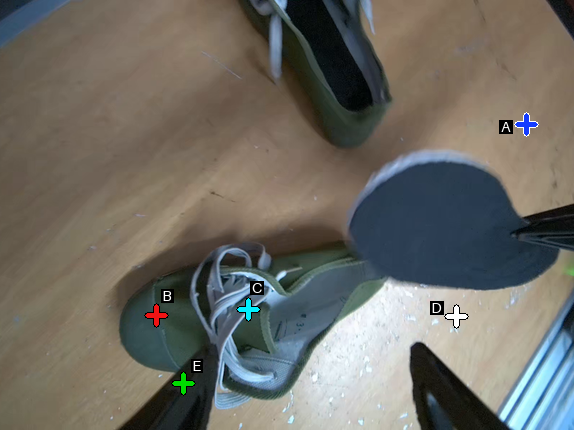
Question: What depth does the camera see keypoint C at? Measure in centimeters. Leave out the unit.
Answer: 19.3

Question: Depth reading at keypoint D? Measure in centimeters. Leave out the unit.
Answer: 31.3

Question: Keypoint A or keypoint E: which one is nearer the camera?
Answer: keypoint E

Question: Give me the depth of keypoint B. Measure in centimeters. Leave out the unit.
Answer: 23.2

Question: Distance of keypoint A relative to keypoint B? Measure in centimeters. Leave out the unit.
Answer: 55.5

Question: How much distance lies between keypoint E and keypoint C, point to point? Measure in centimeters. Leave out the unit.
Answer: 12.1

